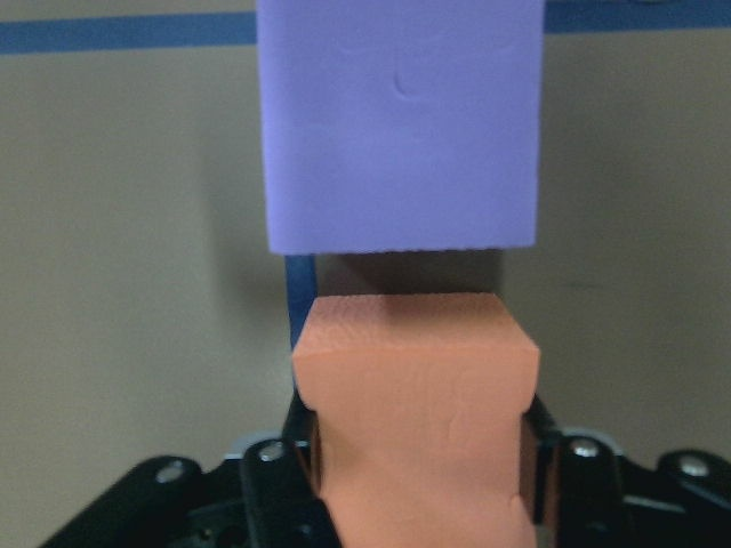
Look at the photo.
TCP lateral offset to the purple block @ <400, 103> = Left by 0.5 centimeters
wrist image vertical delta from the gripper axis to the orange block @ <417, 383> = Up by 1.6 centimeters
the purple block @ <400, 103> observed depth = 11.2 centimeters
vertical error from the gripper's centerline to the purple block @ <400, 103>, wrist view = Up by 8.2 centimeters
